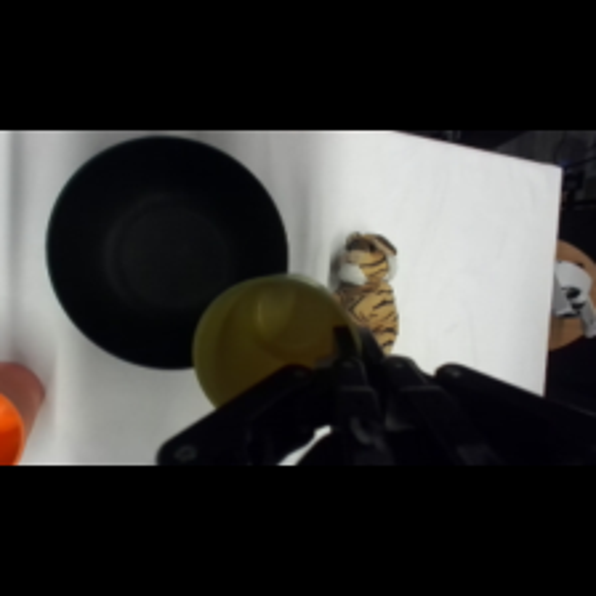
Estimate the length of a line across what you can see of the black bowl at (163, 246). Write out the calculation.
True size ≈ 17.2 cm
Edges: (78, 324), (238, 164)
Size in the image = sqrt((238 - 78)^2 + (324 - 164)^2) = 226 px
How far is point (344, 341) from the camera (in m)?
0.137
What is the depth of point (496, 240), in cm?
47.2
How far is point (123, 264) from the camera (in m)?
0.285
